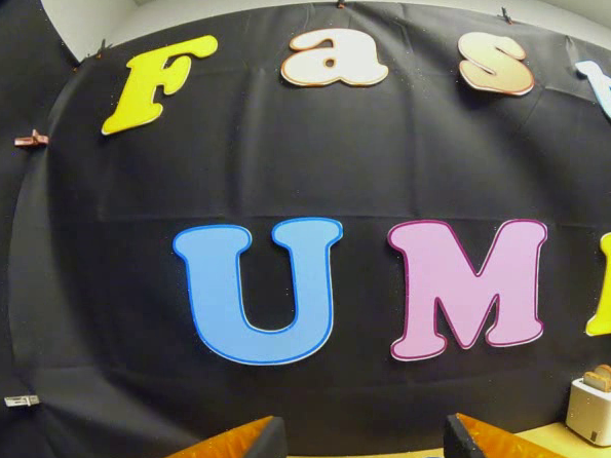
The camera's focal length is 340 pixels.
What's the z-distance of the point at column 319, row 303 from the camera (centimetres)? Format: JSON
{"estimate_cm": 58.4}
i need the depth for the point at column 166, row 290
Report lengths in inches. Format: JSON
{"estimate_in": 24.4}
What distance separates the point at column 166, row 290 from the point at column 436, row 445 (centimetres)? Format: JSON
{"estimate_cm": 73.3}
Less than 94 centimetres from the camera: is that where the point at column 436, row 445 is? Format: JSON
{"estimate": true}
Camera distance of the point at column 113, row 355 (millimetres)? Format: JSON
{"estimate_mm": 627}
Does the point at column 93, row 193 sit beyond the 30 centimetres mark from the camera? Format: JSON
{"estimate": true}
